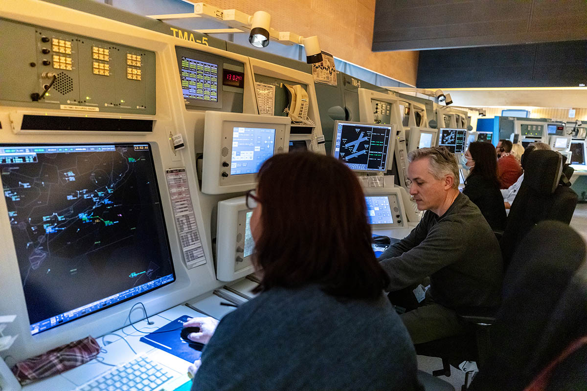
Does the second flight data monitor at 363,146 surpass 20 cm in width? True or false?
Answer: true
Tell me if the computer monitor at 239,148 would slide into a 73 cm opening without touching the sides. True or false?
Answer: true
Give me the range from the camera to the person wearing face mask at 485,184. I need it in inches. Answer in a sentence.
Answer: The depth of the person wearing face mask at 485,184 is 147.3 in.
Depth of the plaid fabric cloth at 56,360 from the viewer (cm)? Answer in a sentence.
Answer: From where the picture was taken, the plaid fabric cloth at 56,360 is about 144.0 cm away.
